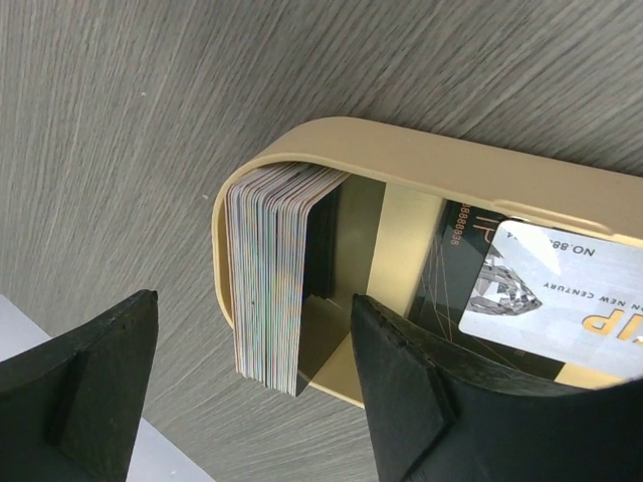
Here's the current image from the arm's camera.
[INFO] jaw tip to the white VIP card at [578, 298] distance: 110 mm
